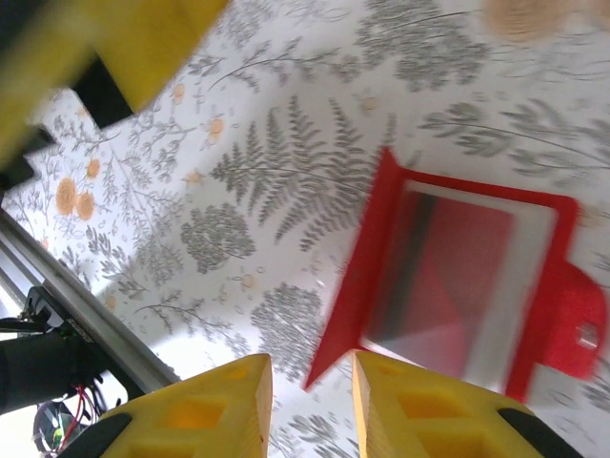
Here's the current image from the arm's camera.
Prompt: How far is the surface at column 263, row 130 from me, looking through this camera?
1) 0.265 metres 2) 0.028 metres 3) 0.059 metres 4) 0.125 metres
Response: 1

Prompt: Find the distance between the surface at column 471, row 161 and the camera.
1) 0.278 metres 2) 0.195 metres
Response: 2

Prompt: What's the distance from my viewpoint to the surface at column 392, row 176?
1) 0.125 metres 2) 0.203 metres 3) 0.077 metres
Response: 2

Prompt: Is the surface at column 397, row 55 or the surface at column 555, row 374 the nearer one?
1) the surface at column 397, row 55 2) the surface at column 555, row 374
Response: 2

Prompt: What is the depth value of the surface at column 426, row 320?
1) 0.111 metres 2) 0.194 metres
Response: 2

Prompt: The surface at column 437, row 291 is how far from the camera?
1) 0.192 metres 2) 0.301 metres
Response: 1

